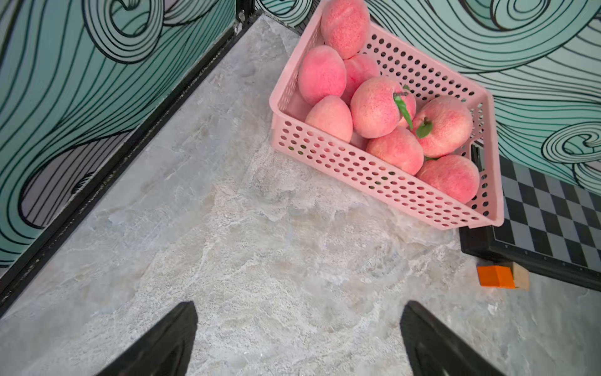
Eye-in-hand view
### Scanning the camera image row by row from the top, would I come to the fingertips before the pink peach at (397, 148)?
No.

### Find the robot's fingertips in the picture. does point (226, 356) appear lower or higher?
Point (226, 356) is lower in the picture.

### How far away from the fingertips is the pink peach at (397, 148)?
The pink peach at (397, 148) is 27.5 cm away.

